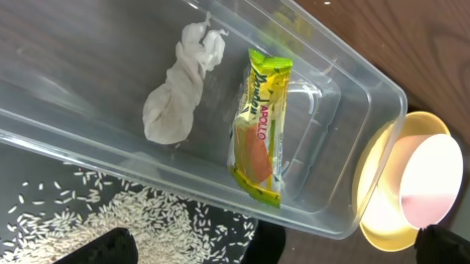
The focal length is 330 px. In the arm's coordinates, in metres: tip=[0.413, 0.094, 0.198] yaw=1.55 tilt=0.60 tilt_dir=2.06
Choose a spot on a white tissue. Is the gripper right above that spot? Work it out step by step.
White tissue: at (173, 99)
Spot straight below the gripper: (152, 138)
Gap right in the image ≈ 0.017 m
Gap up in the image ≈ 0.028 m
Image right, in the arm's axes = (cos(yaw), sin(yaw)) = (cos(1.55), sin(1.55)) = (0.021, 1.000)
Image up, in the arm's axes = (-sin(yaw), cos(yaw)) = (-1.000, 0.021)
Move = gap right × image right + gap up × image up = 0.017 × (0.021, 1.000) + 0.028 × (-1.000, 0.021) = (-0.028, 0.018) m
Target = tip + move = (0.413, 0.094) + (-0.028, 0.018) = (0.385, 0.112) m
Length of the move = √((-0.028)² + 0.018²) = 0.033 m
Lined up (within 0.02 m)? 0.033 ≥ 0.02, so no
